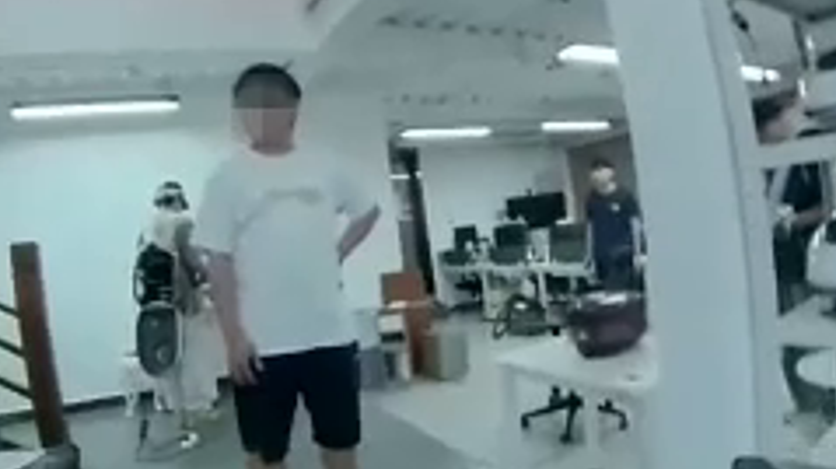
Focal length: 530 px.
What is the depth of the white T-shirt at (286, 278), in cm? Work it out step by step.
True span ~ 63.9 cm
Endpoints: (286, 155), (286, 351)
Apparent span = 351 - 155 = 196 px
Distance from the camera = focal length * true span / apparent span = 530 * 63.9 / 196 = 172.8 cm
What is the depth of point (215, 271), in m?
1.66
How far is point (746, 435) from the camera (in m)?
1.17
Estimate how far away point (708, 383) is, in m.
1.24
